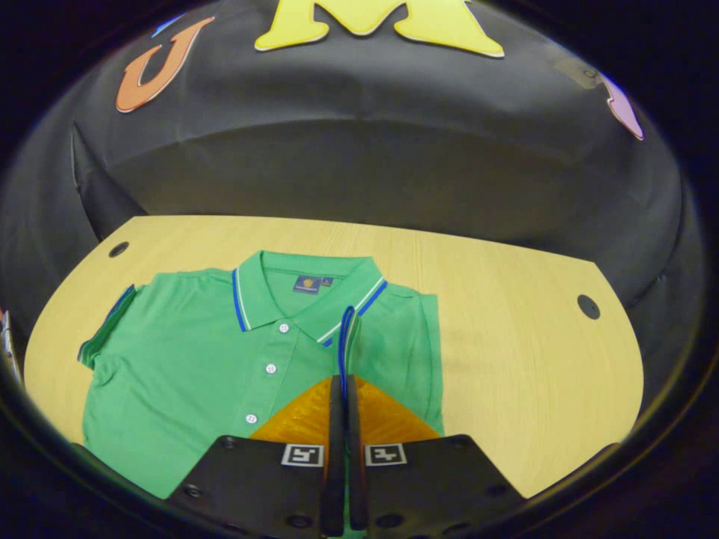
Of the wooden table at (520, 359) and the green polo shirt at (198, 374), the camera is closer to the green polo shirt.
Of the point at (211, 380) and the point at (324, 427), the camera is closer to the point at (324, 427).
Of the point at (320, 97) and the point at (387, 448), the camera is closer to the point at (387, 448).
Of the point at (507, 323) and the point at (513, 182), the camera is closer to the point at (507, 323).
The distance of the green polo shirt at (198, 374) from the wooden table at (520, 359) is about 12.4in.
